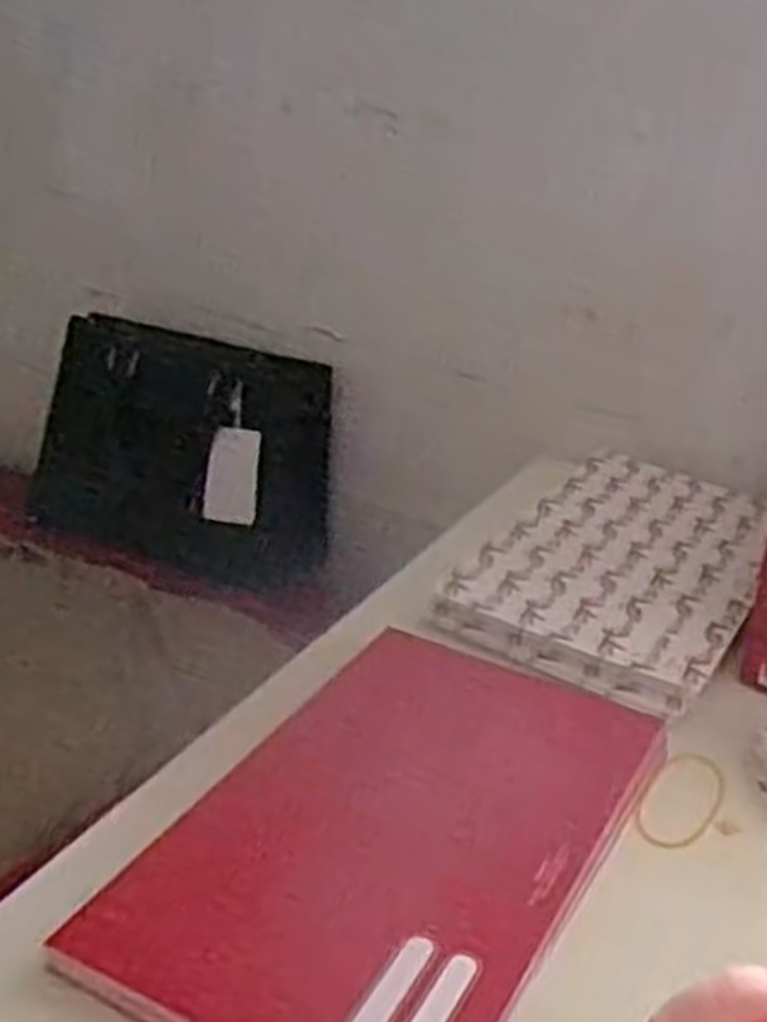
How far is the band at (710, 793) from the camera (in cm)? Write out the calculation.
Opposite edges: (707, 756), (660, 849)
Real size: about 5.4 cm
Apparent size = sqrt((707 - 660)^2 + (849 - 756)^2) = 104 px
Focal length: about 1110 px
Distance = focal length * real size / apparent size = 1110 * 5.4 / 104 = 57.6 cm
